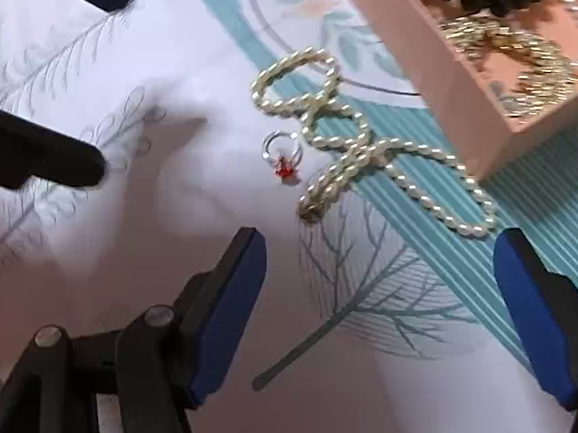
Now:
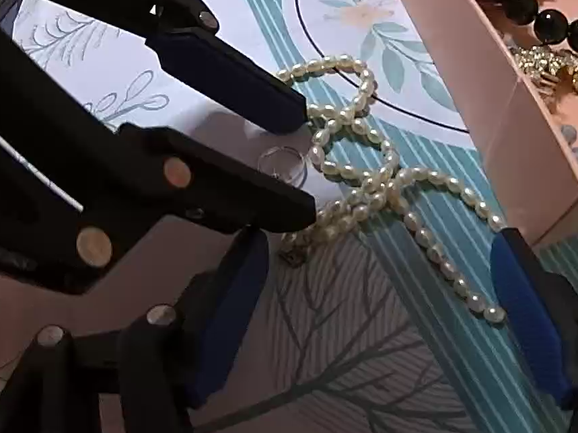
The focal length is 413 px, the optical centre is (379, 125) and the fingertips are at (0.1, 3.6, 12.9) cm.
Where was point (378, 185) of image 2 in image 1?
[361, 148]
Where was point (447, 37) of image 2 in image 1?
[389, 20]
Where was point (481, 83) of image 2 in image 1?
[423, 57]
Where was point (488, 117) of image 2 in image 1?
[434, 83]
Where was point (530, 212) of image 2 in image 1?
[474, 150]
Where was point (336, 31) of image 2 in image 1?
[296, 27]
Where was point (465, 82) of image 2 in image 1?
[410, 57]
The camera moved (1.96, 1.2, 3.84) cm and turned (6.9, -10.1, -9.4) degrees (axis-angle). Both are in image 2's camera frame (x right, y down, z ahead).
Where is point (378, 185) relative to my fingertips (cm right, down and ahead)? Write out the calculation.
In image 1: (361, 148)
Lens distortion: small
Without the rotation = (361, 148) rotated by (-6.9, 10.1, 9.4) degrees = (426, 201)
Parallax in x = 426 - 378 = 48 px
Pixels from centre = 426 - 379 = 47 px
Depth = (focal length * move right - pixels from centre * move ahead) / parallax = (413 * 1.96 - 47 * 3.84) / 48 = (809.48 - 180.48) / 48 = 629 / 48 = 13.1 cm
Right of the camera = (x - centre x) * depth / focal length = (378 - 379) * 13.1 / 413 = 0.0 cm
Down from the camera = (y - centre y) * depth / focal length = (185 - 125) * 13.1 / 413 = 1.9 cm
From the fingertips = (right, down, depth) - fingertips = (0.0, 1.9, 13.1) - (0.1, 3.6, 12.9) = (-0.1, -1.7, 0.2) cm
Would the fingertips close on that exact spot? maybe
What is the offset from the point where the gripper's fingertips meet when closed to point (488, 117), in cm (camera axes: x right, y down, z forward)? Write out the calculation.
In image 1: (434, 83)
Lens distortion: small
Without the rotation = (434, 83) rotated by (-6.9, 10.1, 9.4) degrees = (512, 148)
Parallax in y = 148 - 117 = 31 px
Pixels from centre = 148 - 125 = 23 px
Depth = (focal length * move down - pixels from centre * move ahead) / parallax = (413 * 1.2 - 23 * 3.84) / 31 = (495.6 - 88.32) / 31 = 407.28 / 31 = 13.1 cm
Right of the camera = (x - centre x) * depth / focal length = (488 - 379) * 13.1 / 413 = 3.5 cm
Down from the camera = (y - centre y) * depth / focal length = (117 - 125) * 13.1 / 413 = -0.3 cm
From the fingertips = (right, down, depth) - fingertips = (3.5, -0.3, 13.1) - (0.1, 3.6, 12.9) = (3.4, -3.9, 0.2) cm
Would the fingertips close on that exact spot? no
